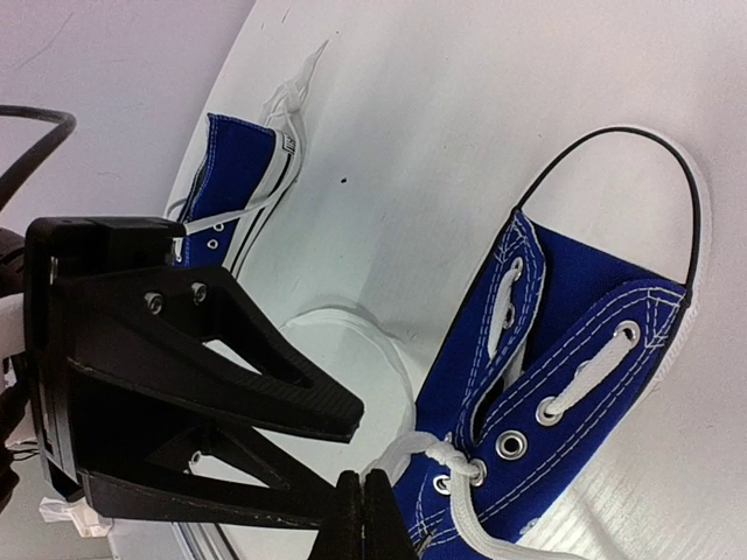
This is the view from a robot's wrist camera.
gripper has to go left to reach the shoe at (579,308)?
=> no
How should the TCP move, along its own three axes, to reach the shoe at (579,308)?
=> 67 millimetres to the right / 27 millimetres up / 40 millimetres forward
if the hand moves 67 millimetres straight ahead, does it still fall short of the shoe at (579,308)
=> no
